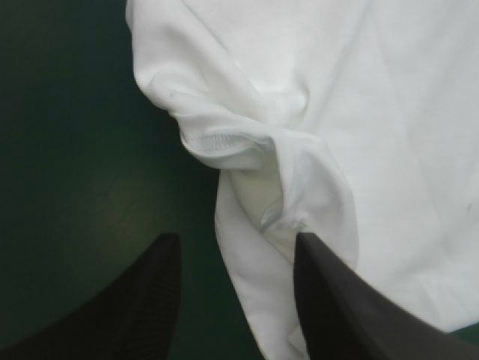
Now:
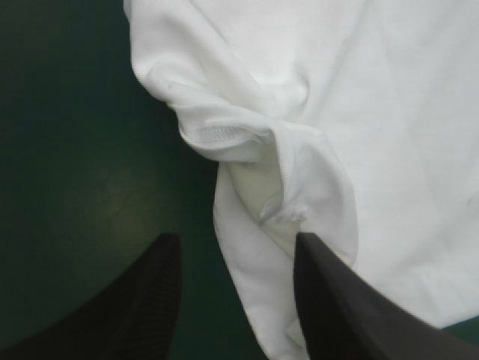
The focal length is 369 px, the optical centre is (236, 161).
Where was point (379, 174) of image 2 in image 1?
[378, 180]
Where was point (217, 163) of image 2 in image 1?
[218, 171]
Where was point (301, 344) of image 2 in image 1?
[303, 351]
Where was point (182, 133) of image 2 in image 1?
[184, 141]
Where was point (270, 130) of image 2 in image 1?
[270, 138]
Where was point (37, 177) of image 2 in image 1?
[40, 184]
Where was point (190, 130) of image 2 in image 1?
[191, 139]
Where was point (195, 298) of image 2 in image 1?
[197, 304]
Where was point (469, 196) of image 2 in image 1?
[469, 202]
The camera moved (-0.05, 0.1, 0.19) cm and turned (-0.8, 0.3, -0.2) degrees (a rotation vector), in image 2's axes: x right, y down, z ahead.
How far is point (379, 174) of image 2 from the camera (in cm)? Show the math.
Match in image 1: (378, 180)
Lens distortion: small
Corrected for the turn = (378, 180) rotated by (0.8, -0.3, 0.2) degrees = (376, 175)
Shift in x = 376 − 379 = -3 px, too small to triangulate
Depth by eye ≈ 19.9 cm
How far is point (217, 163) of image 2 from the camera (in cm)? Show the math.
Match in image 1: (218, 171)
Lens distortion: small
Corrected for the turn = (218, 171) rotated by (0.8, -0.3, 0.2) degrees = (216, 166)
Shift in y = 166 − 163 = 3 px, too small to triangulate
Depth by eye ≈ 20.8 cm
